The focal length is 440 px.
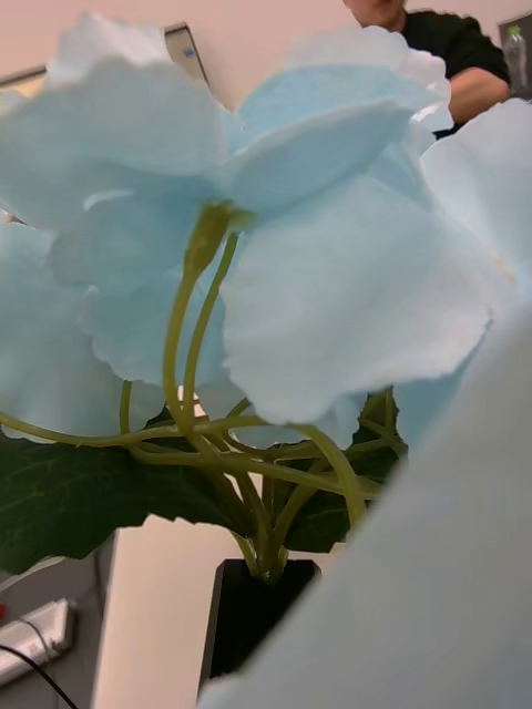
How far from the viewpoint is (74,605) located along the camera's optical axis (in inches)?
54.66

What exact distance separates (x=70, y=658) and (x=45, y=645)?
0.081 m

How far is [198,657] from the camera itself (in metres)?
0.383

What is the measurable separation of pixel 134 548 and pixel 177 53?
212.1cm

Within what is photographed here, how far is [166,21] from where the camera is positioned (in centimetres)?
191.2

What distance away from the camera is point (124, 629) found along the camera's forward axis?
1.418 feet

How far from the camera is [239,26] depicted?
1.972 metres

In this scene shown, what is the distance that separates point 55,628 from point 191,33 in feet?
7.773

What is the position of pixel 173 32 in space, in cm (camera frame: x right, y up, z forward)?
(-38.2, 142.6, 189.7)

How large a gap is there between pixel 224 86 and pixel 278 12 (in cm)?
39.1

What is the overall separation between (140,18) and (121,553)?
7.315ft

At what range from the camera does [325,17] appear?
79.08 inches

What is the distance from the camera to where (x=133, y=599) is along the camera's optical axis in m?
0.456

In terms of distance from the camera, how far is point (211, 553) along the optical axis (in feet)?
1.534

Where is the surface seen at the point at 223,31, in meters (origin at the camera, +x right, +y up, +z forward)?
(-0.169, 1.485, 1.969)

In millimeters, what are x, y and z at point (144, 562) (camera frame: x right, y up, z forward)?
(-131, -234, 491)

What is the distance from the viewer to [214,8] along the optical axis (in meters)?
1.919

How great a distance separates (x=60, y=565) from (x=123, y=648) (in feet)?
4.478
